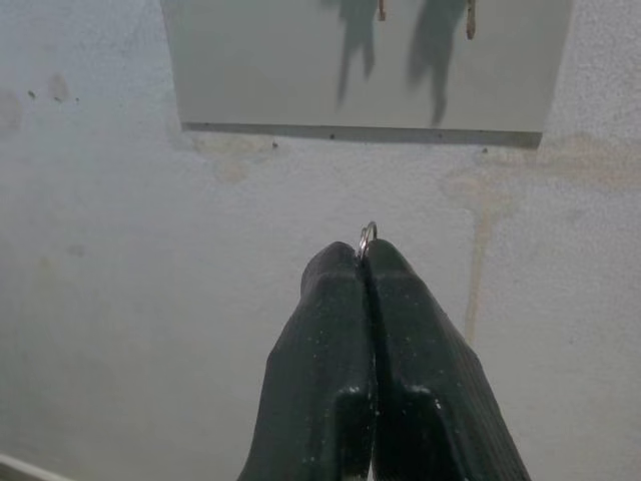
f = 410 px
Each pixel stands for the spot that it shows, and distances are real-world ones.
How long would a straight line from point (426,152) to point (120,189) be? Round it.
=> about 30 cm
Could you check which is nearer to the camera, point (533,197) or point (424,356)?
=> point (424,356)
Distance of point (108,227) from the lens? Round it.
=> about 43 cm
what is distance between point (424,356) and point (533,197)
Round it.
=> about 27 cm
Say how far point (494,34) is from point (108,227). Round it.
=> about 40 cm
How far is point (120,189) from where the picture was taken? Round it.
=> about 41 cm
